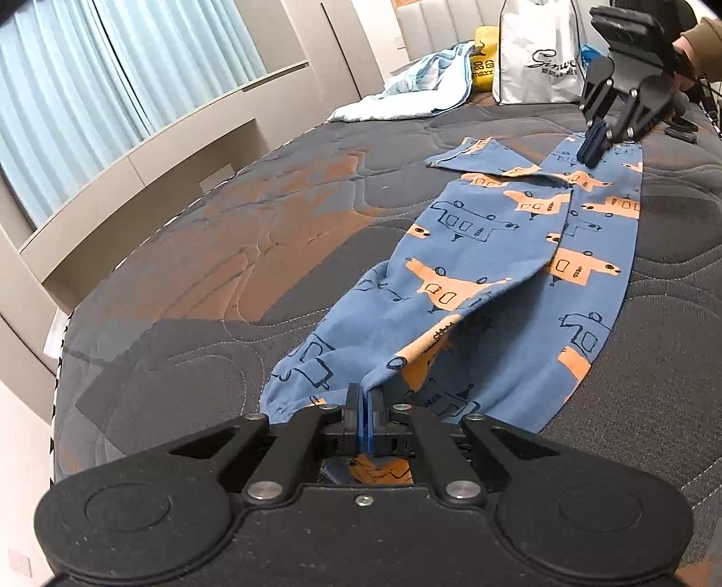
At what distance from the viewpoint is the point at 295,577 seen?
0.132 feet

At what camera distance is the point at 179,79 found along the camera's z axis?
1.43 m

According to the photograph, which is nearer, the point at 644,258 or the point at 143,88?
the point at 644,258

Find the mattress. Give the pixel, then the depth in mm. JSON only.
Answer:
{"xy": [190, 270], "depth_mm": 582}

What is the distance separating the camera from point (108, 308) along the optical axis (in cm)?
64.9

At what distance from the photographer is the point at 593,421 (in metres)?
0.17

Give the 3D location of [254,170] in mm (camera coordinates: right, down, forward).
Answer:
(-381, -489, 1026)

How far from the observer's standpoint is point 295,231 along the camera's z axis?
522 millimetres

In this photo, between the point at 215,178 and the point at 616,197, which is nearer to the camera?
the point at 616,197

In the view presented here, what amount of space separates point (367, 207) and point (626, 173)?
39.3 cm

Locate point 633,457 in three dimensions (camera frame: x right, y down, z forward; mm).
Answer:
(161, 86, 145)

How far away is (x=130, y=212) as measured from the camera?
1.49 metres

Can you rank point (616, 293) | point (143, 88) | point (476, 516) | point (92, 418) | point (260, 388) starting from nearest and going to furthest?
point (476, 516), point (616, 293), point (260, 388), point (92, 418), point (143, 88)

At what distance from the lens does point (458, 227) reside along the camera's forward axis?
350mm

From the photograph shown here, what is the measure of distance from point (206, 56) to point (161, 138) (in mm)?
828

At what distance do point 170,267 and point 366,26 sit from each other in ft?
6.94

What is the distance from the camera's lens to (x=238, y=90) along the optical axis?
1.37 metres

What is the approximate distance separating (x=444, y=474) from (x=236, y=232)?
0.66 meters
